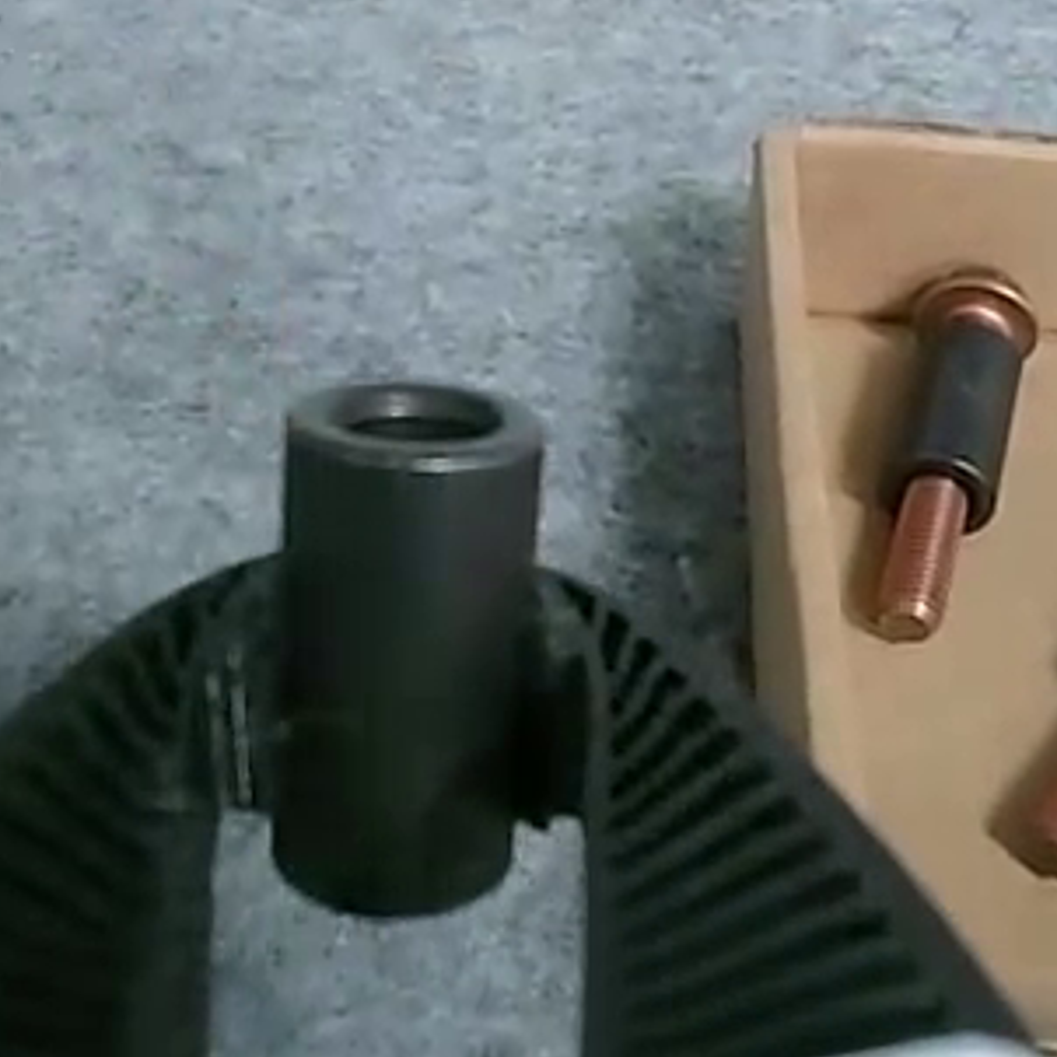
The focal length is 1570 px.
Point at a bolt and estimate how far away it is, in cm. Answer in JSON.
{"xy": [974, 316], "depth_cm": 26.7}
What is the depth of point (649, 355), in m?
0.28
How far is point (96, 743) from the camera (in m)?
0.10
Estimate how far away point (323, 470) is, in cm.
11.1
